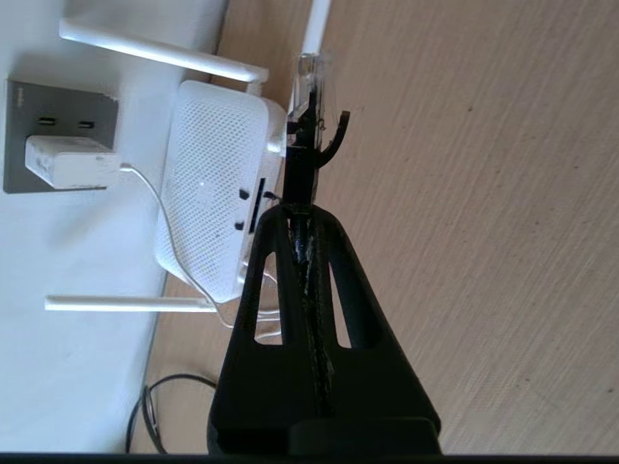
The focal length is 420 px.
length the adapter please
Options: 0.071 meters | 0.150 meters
0.071 meters
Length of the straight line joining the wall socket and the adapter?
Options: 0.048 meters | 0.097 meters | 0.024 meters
0.048 meters
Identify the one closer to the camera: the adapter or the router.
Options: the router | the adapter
the adapter
